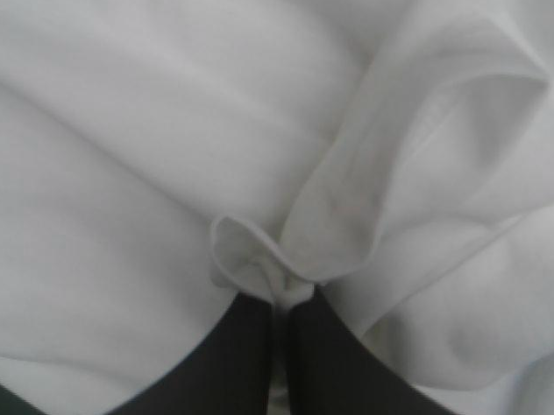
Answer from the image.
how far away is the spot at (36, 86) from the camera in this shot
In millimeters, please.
132
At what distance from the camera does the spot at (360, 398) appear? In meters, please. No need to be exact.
0.06
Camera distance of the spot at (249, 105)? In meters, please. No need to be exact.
0.12
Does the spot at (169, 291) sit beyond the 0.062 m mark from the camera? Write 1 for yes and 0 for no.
1
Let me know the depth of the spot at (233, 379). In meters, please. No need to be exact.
0.07
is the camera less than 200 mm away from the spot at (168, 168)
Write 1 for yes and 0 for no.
1
